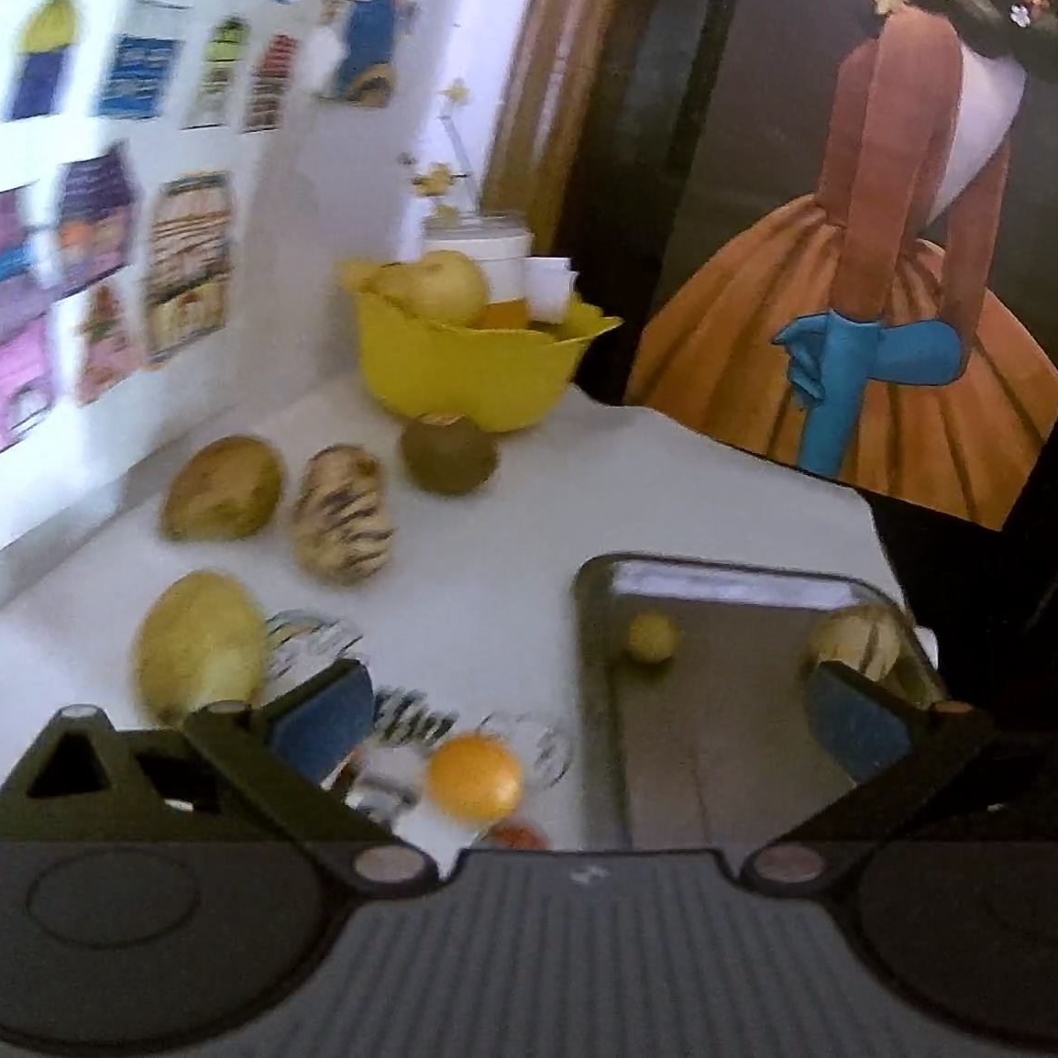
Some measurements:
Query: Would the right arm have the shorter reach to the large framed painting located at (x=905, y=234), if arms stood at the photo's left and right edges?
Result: yes
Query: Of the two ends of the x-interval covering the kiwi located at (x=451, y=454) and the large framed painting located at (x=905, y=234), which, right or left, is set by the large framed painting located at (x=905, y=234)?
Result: right
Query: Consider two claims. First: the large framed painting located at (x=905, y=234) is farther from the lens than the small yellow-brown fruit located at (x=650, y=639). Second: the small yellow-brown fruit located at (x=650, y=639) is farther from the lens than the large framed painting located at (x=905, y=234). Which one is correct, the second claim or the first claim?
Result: the first claim
